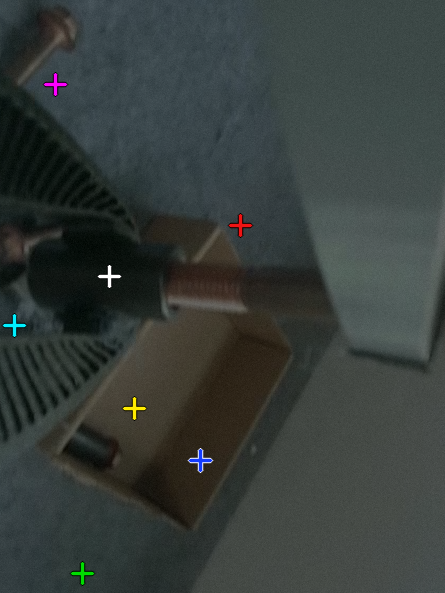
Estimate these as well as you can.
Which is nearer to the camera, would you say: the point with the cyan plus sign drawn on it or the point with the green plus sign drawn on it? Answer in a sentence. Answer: The point with the cyan plus sign drawn on it is closer to the camera.
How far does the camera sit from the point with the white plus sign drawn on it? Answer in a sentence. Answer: The point with the white plus sign drawn on it sits about 106mm away.
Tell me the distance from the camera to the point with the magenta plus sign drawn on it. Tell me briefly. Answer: 245mm from the camera.
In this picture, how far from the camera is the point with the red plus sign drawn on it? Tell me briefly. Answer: About 389mm.
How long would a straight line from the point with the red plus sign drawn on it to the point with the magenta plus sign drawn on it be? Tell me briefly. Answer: Close to 182mm.
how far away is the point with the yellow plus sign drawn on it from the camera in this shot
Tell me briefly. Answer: Around 333mm.
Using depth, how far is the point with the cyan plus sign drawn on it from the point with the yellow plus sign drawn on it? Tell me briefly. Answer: Close to 113mm.
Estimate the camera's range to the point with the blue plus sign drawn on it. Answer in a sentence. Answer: That's 355mm.
